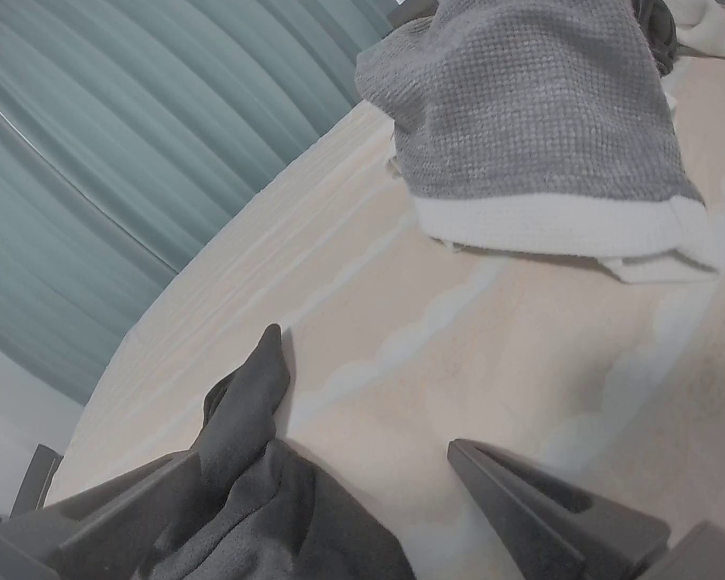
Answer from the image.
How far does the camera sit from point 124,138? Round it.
~0.86m
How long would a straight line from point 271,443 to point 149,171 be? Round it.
~1.40m
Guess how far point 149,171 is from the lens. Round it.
~0.97m
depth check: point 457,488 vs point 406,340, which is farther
Point 406,340
